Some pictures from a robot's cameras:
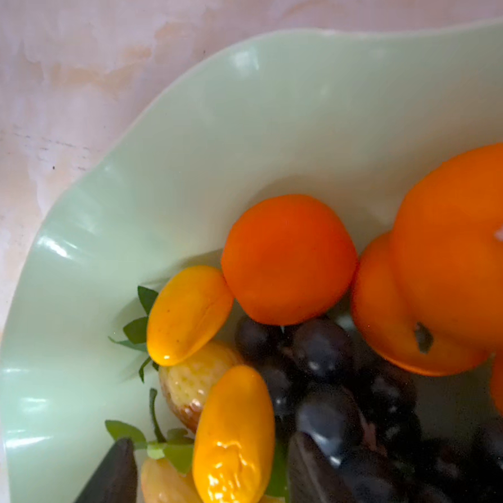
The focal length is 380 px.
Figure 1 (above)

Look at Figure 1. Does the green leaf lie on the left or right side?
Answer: left
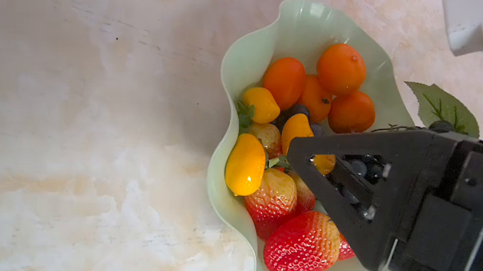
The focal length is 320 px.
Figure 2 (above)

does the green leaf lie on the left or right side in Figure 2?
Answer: right
